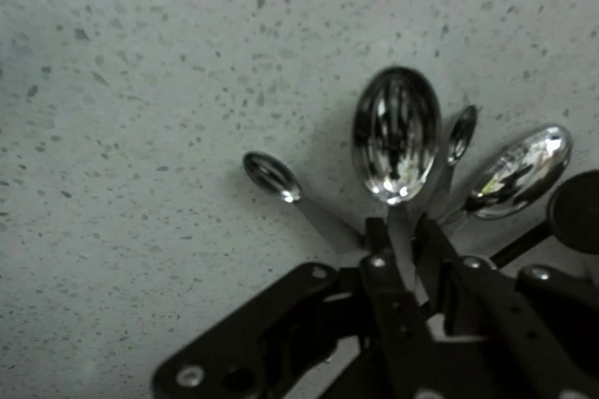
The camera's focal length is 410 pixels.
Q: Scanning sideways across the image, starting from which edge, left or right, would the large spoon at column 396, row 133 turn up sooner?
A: Right.
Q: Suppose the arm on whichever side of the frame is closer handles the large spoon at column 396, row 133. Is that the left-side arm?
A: No.
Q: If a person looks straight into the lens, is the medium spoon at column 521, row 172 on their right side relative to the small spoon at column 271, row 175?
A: No.
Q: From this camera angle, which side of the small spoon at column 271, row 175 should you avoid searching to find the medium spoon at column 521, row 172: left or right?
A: Left.
